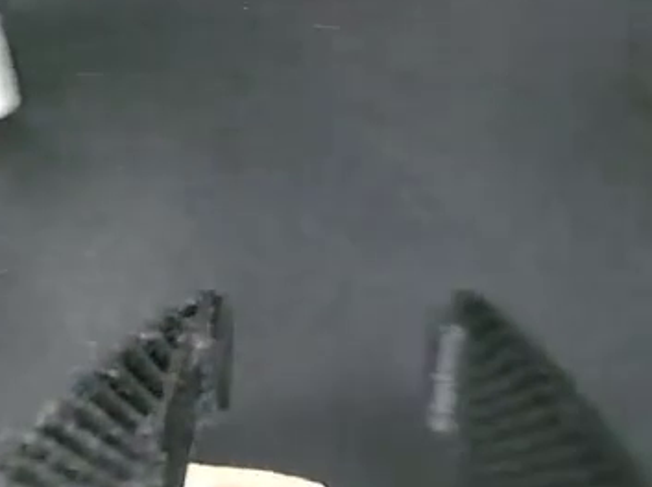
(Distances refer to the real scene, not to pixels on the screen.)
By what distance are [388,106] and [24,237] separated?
10.5 cm

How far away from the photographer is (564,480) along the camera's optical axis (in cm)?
9.3

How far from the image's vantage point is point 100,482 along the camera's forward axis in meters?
0.093

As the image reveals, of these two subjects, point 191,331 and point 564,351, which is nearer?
point 191,331

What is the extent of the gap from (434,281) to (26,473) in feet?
0.522

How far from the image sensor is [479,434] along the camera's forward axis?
100mm

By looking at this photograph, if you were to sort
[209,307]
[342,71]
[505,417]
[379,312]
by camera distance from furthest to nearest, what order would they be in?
[379,312] > [342,71] > [209,307] > [505,417]

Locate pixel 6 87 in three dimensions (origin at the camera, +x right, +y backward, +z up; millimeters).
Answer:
(-83, -213, 40)

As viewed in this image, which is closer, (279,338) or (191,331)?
(191,331)

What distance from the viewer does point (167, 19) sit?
0.210 meters

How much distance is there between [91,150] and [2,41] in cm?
3.5

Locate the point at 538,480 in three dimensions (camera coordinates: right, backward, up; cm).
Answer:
(2.3, -9.3, -2.5)

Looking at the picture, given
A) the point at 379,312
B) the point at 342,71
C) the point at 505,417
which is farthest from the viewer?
the point at 379,312

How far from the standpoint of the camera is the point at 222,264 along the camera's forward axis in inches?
9.15

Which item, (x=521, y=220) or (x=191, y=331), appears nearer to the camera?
(x=191, y=331)

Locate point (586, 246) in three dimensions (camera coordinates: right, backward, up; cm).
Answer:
(7.2, -23.7, -0.1)

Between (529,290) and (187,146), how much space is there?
0.104m

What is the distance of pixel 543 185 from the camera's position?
0.230 metres

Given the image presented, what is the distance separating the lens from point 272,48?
0.214 m

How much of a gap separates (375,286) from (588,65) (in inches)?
3.22

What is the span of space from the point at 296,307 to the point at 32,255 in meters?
0.075

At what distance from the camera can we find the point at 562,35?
0.714ft

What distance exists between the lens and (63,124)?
0.714ft
